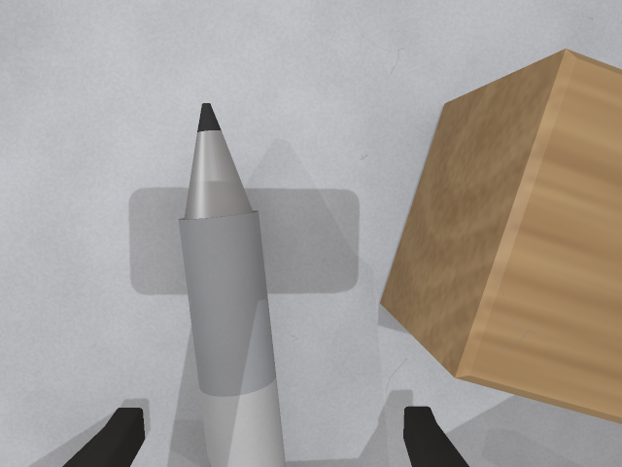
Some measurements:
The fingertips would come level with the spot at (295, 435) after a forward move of 0.010 m.
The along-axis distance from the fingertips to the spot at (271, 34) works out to 0.020 m.
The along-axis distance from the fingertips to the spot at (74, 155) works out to 0.012 m.
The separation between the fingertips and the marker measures 0.034 m.
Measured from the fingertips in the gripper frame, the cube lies 0.043 m to the right, 0.055 m up and 0.035 m back.
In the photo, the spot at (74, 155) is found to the left of the gripper.
